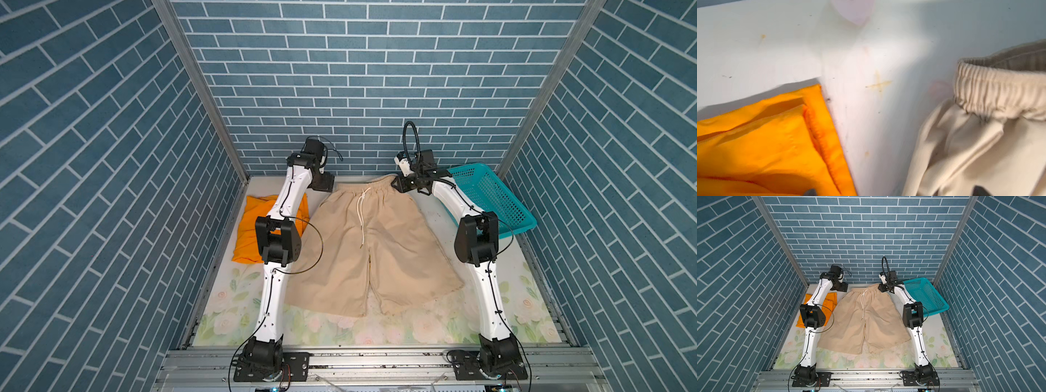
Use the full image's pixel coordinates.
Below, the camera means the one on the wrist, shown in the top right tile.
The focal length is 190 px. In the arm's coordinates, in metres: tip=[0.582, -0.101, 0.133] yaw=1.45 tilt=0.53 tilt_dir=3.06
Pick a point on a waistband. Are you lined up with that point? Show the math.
Waistband: pixel (1039, 96)
Spot straight below the gripper: (895, 139)
Gap right in the image ≈ 0.110 m
Gap up in the image ≈ 0.046 m
Image right, in the arm's axes = (cos(yaw), sin(yaw)) = (cos(1.45), sin(1.45)) = (0.121, 0.993)
Image up, in the arm's axes = (-sin(yaw), cos(yaw)) = (-0.993, 0.121)
Move = gap right * image right + gap up * image up = 0.110 * (0.121, 0.993) + 0.046 * (-0.993, 0.121) = (-0.032, 0.115) m
Goal = tip + move = (0.582, -0.101) + (-0.032, 0.115) = (0.550, 0.014) m
Length of the move = sqrt((-0.032)^2 + 0.115^2) = 0.119 m
Lined up (within 0.02 m)? 0.119 >= 0.02, so no
